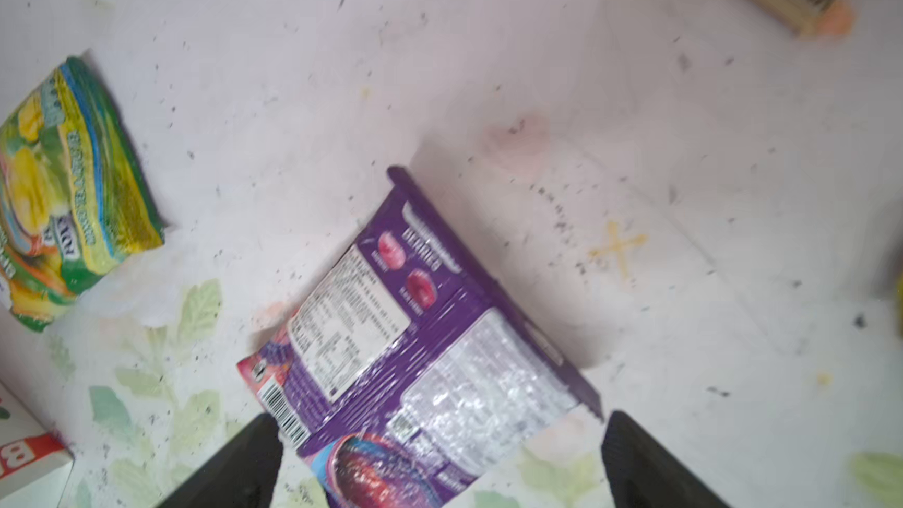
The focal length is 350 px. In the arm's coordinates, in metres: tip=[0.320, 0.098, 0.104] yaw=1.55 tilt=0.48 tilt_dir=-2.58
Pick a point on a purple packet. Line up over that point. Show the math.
Purple packet: pixel (410, 334)
Where the gripper would land: (478, 339)
Error right in the image ≈ -0.033 m
Error up in the image ≈ -0.001 m
Image right, in the arm's axes = (cos(yaw), sin(yaw)) = (cos(1.55), sin(1.55)) = (0.021, 1.000)
Image up, in the arm's axes = (-sin(yaw), cos(yaw)) = (-1.000, 0.021)
Move = error right × image right + error up × image up = -0.033 × (0.021, 1.000) + (-0.001) × (-1.000, 0.021) = (0.000, -0.033) m
Target = tip + move = (0.320, 0.098) + (0.000, -0.033) = (0.320, 0.065) m
Distance to move = √(0.000² + (-0.033)²) = 0.033 m
Lined up before moving (within 0.02 m)? 0.033 ≥ 0.02, so no
